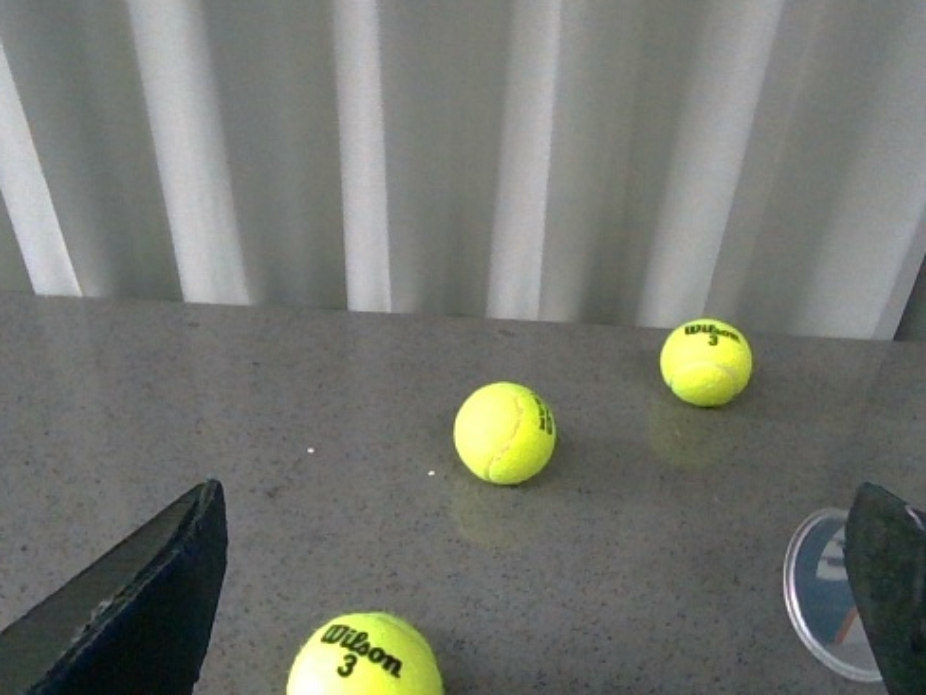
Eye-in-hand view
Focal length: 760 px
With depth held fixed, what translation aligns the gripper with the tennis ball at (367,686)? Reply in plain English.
I'd say 5cm left and 21cm down.
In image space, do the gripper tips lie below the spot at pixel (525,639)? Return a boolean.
False.
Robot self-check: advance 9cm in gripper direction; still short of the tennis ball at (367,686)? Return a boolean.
true
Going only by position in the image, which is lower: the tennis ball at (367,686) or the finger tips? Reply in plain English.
In the image, the tennis ball at (367,686) appears lower than the finger tips.
